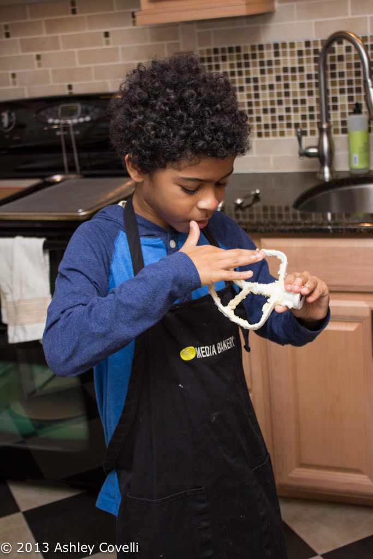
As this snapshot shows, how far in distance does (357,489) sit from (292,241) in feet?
2.49

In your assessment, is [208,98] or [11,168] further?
[11,168]

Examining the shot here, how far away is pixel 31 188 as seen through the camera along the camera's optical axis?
2215 mm

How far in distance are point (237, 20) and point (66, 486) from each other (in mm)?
1664

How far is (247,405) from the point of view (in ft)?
3.95

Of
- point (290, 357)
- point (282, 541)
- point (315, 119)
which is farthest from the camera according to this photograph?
point (315, 119)

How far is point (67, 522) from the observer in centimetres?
201

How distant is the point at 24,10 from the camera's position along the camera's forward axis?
96.9 inches

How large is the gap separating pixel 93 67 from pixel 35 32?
26cm

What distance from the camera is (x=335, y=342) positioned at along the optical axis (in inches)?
71.4

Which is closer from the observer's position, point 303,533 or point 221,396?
point 221,396

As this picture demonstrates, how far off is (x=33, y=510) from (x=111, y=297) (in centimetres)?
139

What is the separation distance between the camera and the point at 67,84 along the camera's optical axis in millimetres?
2506

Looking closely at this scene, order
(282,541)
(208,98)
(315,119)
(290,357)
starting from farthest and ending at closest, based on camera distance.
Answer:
1. (315,119)
2. (290,357)
3. (282,541)
4. (208,98)

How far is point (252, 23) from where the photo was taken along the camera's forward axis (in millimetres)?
2217

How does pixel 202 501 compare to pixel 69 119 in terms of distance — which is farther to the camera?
pixel 69 119

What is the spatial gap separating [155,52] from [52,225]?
2.94ft

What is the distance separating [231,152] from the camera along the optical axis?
1.02m

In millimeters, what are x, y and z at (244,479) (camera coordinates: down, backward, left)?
(355, -1171, -104)

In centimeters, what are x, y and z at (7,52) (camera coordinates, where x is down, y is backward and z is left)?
(-87, -254, 69)

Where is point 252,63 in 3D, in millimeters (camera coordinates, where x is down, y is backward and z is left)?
(-741, -2260, -226)

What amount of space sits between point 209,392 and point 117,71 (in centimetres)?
164

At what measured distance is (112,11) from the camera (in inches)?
93.1
